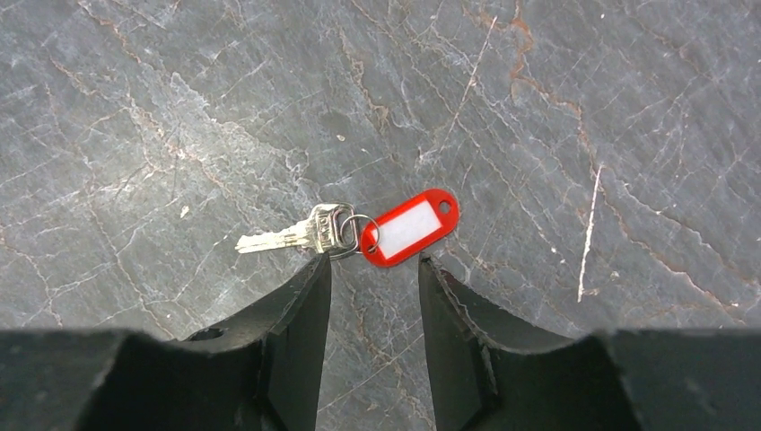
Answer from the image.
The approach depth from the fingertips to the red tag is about 2.9cm.
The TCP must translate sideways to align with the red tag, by 2.1cm right.
